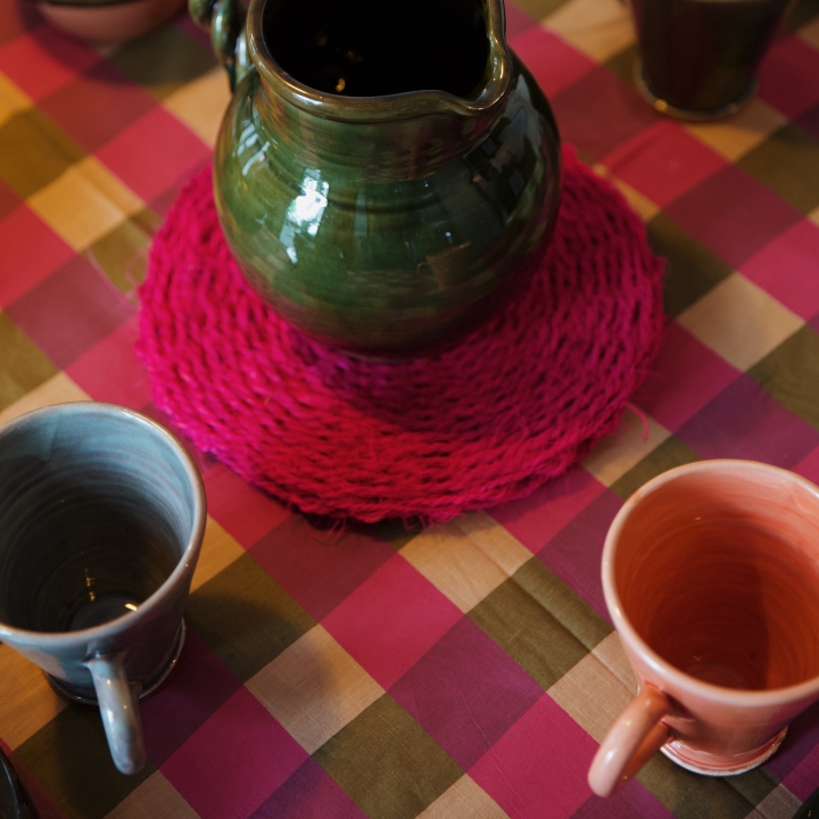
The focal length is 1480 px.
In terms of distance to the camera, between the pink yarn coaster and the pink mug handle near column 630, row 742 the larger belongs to the pink yarn coaster.
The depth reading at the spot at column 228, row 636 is 30.1 inches.
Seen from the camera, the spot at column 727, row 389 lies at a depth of 33.2 inches.
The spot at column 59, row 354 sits 34.3 inches from the camera.
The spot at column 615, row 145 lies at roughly 37.5 inches from the camera.
